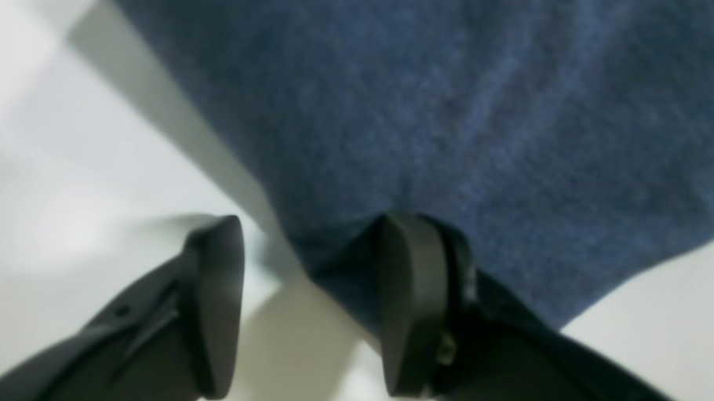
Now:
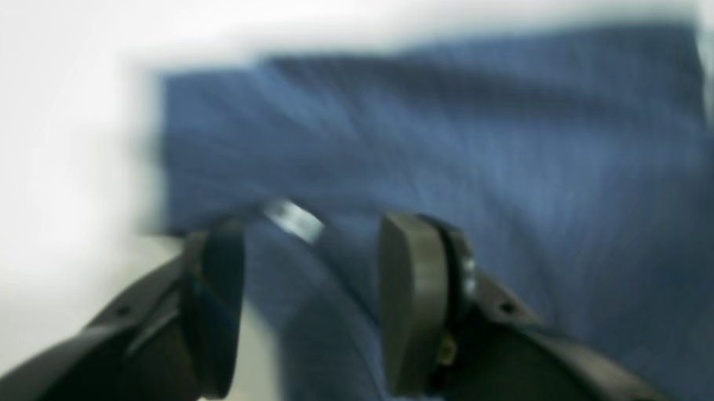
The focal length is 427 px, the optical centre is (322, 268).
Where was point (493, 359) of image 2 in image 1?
on the gripper
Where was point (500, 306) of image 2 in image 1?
on the gripper
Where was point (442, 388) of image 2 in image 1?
on the gripper
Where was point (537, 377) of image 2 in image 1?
on the gripper
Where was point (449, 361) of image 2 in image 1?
on the gripper
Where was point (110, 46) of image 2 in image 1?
out of view
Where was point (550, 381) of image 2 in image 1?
on the gripper
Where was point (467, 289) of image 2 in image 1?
on the gripper
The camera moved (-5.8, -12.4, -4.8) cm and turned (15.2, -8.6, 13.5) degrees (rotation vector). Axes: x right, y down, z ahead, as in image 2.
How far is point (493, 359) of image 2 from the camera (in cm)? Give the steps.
In image 1: it moves with the camera, so can't triangulate
Estimated depth ≈ 7.8 cm
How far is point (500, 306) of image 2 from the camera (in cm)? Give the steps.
In image 1: it moves with the camera, so can't triangulate
Estimated depth ≈ 8.3 cm
